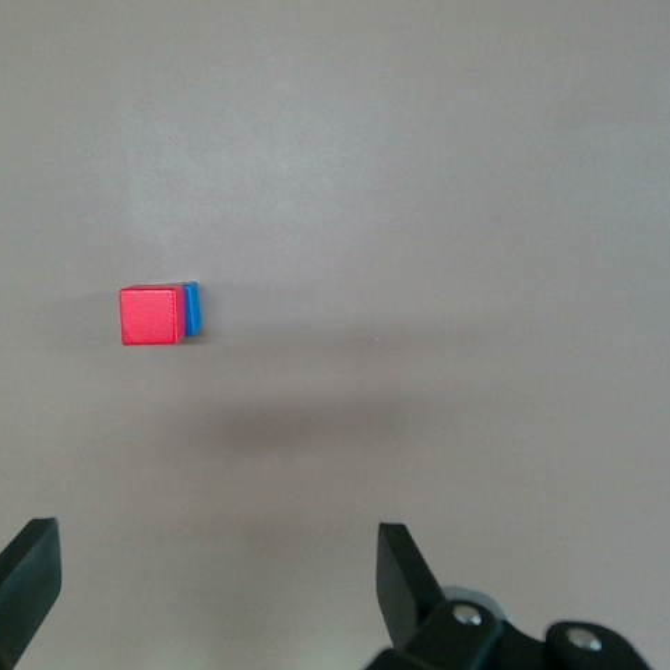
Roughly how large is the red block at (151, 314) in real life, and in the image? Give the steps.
Physical size ≈ 5.5 cm
Endpoints: (120, 314), (184, 314)
Size in the image = 184 - 120 = 64 px
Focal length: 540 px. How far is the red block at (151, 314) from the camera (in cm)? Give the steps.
Depth = focal length * physical size / size in the image = 540 * 5.5 / 64 = 46.4 cm
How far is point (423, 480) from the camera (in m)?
0.59
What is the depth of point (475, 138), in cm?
52.7
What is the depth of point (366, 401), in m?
0.57
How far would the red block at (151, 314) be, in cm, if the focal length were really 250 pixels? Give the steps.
Depth = focal length * physical size / size in the image = 250 * 5.5 / 64 = 21.5 cm
